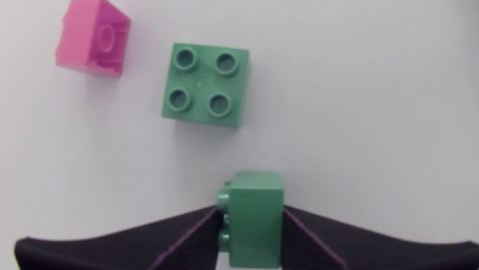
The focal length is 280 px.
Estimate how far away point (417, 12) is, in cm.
11.8
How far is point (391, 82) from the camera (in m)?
0.120
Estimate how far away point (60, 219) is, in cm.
13.0
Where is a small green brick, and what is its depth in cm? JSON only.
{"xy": [250, 199], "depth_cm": 9.5}
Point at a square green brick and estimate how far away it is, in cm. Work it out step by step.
Pixel: (209, 67)
Opposite edges: (168, 78), (244, 89)
Apparent size = sqrt((244 - 168)^2 + (89 - 78)^2) = 77 px
Real size ≈ 3.1 cm
Depth = focal length * real size / apparent size = 280 * 3.1 / 77 = 11.3 cm
